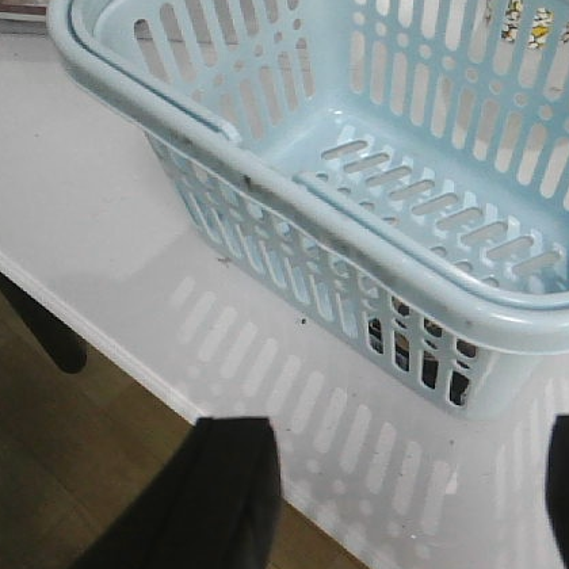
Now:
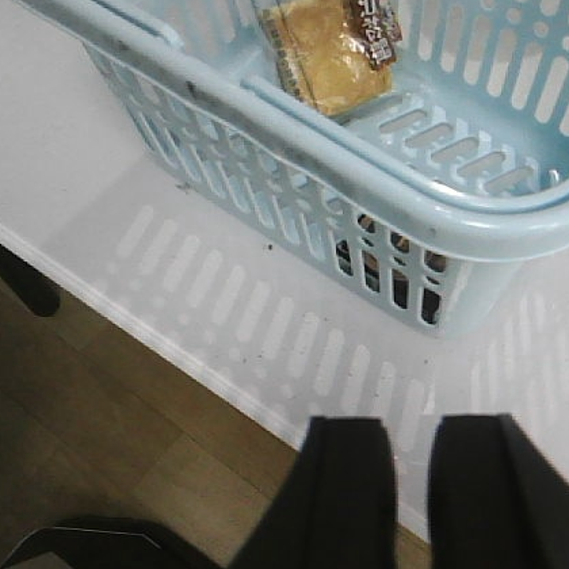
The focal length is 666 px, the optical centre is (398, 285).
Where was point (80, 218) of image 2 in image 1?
[124, 287]
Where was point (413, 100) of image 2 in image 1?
[446, 185]
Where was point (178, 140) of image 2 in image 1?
[223, 218]
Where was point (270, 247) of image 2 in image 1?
[303, 321]
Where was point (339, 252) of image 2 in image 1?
[371, 330]
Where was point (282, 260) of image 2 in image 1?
[314, 334]
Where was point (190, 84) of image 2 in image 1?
[246, 178]
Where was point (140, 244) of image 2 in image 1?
[179, 314]
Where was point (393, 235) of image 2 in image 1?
[427, 321]
